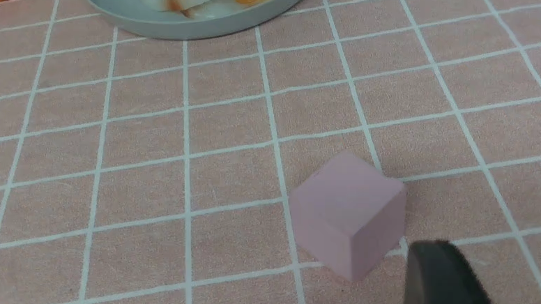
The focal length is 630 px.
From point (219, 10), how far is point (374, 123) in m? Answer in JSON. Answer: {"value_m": 0.148}
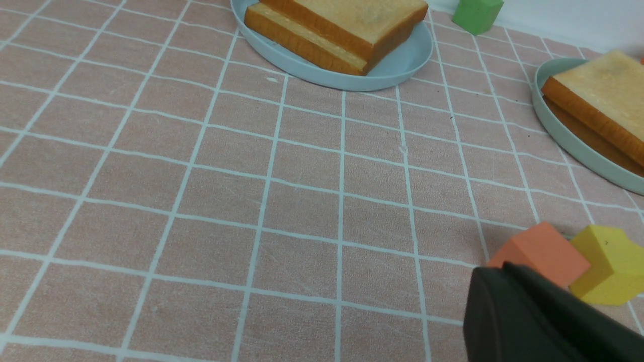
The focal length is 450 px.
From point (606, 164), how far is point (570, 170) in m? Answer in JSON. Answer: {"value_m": 0.025}
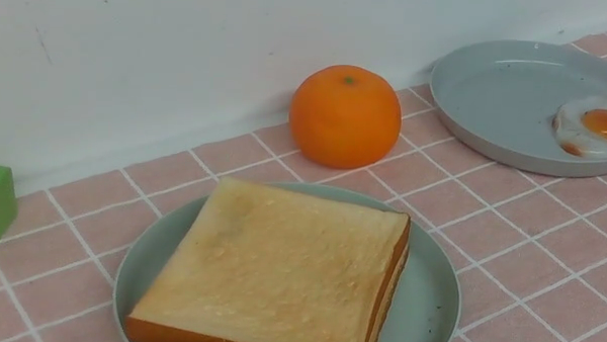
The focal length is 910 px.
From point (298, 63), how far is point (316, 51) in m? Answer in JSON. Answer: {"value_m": 0.016}
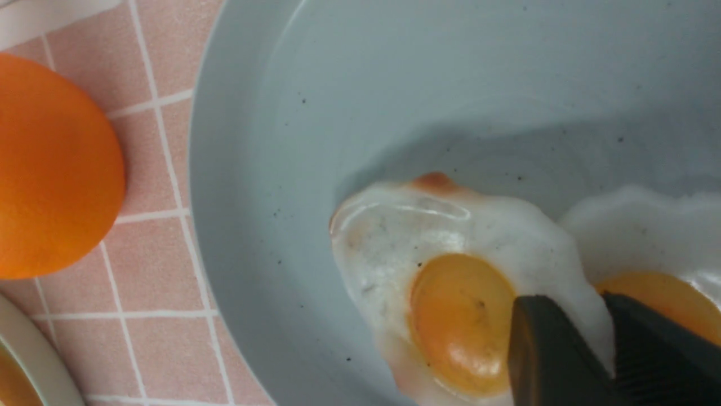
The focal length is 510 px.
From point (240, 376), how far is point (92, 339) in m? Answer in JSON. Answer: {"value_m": 0.082}
